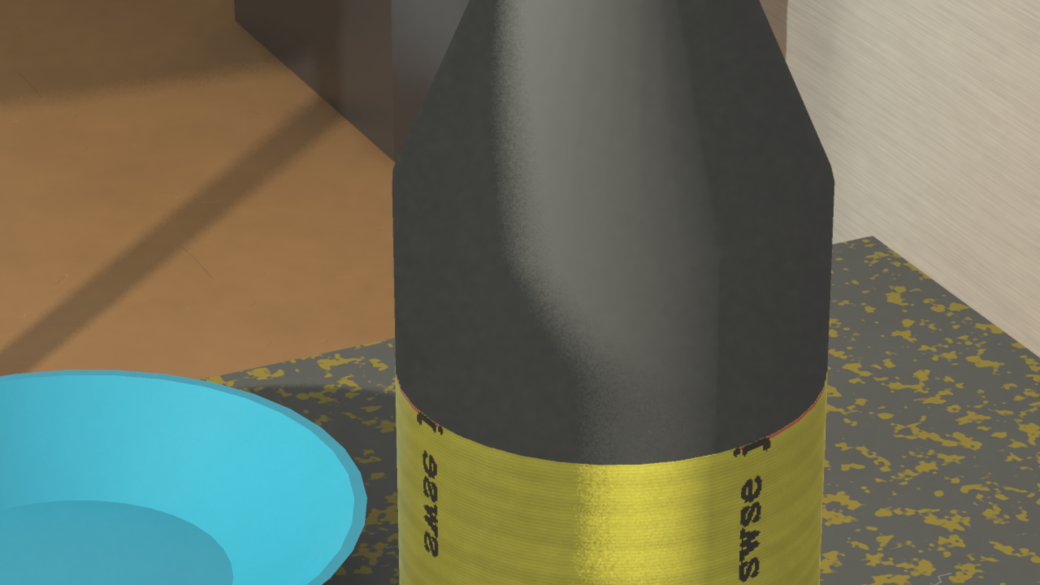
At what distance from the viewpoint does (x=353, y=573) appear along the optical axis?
0.858 m

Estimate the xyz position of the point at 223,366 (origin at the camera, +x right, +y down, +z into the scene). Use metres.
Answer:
(-0.196, 0.049, 2.359)

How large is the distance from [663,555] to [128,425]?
0.317m

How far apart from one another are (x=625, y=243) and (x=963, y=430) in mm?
363

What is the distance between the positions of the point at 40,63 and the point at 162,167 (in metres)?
0.238

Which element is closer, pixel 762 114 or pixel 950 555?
pixel 762 114

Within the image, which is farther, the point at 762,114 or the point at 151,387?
the point at 151,387

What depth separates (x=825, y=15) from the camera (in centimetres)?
221.7

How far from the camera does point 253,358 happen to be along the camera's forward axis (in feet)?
7.775

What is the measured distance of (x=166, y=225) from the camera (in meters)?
2.562

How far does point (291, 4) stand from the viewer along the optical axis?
2788 millimetres

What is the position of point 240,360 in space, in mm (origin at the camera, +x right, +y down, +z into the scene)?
(-186, 45, 2368)

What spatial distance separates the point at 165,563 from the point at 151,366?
1514 mm

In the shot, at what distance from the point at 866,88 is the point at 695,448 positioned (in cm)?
161.2

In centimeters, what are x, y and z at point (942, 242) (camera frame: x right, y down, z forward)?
(25.4, -3.0, 214.0)

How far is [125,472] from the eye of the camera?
0.887 m

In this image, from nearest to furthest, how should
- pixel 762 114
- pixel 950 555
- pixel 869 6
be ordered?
pixel 762 114
pixel 950 555
pixel 869 6

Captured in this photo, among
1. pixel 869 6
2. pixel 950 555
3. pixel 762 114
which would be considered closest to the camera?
pixel 762 114

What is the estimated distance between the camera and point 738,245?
1.909 feet

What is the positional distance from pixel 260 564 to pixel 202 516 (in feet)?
0.104

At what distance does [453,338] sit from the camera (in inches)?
23.42

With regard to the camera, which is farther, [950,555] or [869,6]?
[869,6]

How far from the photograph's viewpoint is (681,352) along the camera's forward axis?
1.919 feet
